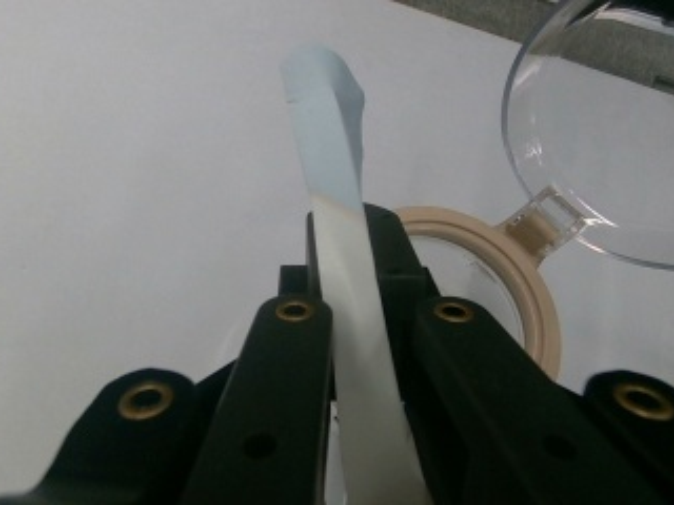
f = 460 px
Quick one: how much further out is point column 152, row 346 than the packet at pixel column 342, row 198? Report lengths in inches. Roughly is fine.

5 inches

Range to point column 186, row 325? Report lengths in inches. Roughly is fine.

9 inches

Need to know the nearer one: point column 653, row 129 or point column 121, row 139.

point column 121, row 139

